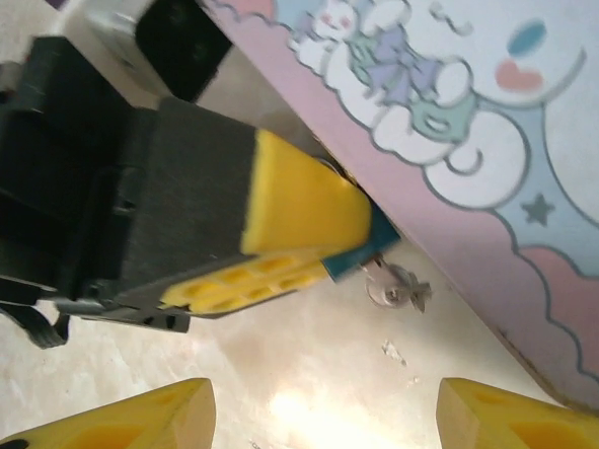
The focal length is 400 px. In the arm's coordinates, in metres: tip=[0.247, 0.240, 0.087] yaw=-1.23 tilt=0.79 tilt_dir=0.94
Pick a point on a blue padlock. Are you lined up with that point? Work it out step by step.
Blue padlock: pixel (357, 256)
Where the gripper would land if lowered straight down: (423, 364)
Gap right in the image ≈ -0.002 m
Gap up in the image ≈ 0.037 m
Image right, in the arm's axes = (cos(yaw), sin(yaw)) = (cos(-1.23), sin(-1.23)) = (0.334, -0.942)
Image up, in the arm's axes = (-sin(yaw), cos(yaw)) = (0.942, 0.334)
Move = gap right × image right + gap up × image up = -0.002 × (0.334, -0.942) + 0.037 × (0.942, 0.334) = (0.034, 0.014) m
Target = tip + move = (0.247, 0.240) + (0.034, 0.014) = (0.281, 0.254) m
Length of the move = √(0.034² + 0.014²) = 0.037 m
Lined up (within 0.02 m)? 0.037 ≥ 0.02, so no
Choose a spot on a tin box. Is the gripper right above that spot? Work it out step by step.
Tin box: pixel (527, 133)
Where the gripper would land if lowered straight down: (423, 364)
Gap right in the image ≈ 0.048 m
Gap up in the image ≈ 0.053 m
Image right, in the arm's axes = (cos(yaw), sin(yaw)) = (cos(-1.23), sin(-1.23)) = (0.334, -0.942)
Image up, in the arm's axes = (-sin(yaw), cos(yaw)) = (0.942, 0.334)
Move = gap right × image right + gap up × image up = 0.048 × (0.334, -0.942) + 0.053 × (0.942, 0.334) = (0.066, -0.028) m
Target = tip + move = (0.247, 0.240) + (0.066, -0.028) = (0.313, 0.212) m
Length of the move = √(0.066² + (-0.028)²) = 0.072 m
Lined up (within 0.02 m)? 0.072 ≥ 0.02, so no
